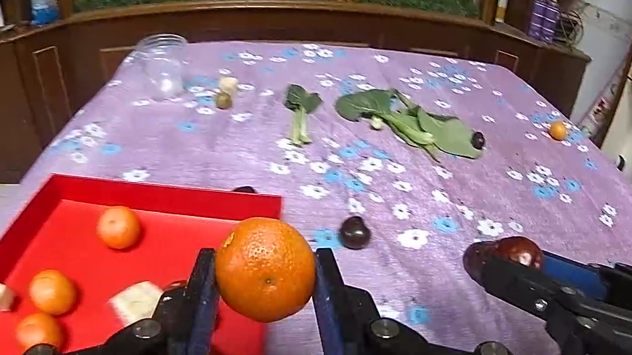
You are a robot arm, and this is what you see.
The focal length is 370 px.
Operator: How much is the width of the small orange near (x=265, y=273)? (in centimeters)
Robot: Just about 3.1 centimeters.
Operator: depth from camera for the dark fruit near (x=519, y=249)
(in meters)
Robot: The depth is 0.142 meters.
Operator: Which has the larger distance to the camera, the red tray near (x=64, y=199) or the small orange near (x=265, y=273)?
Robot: The red tray, it's more distant.
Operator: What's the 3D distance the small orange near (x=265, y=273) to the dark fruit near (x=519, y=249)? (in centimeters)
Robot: Looks like 13.0 centimeters.
